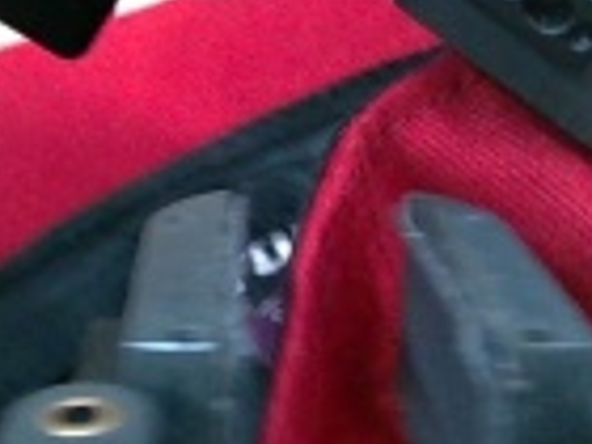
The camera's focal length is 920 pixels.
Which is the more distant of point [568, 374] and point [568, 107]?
point [568, 107]
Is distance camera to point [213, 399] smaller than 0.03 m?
no
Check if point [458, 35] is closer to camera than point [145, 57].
yes
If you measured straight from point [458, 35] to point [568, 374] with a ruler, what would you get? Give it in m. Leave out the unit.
0.044
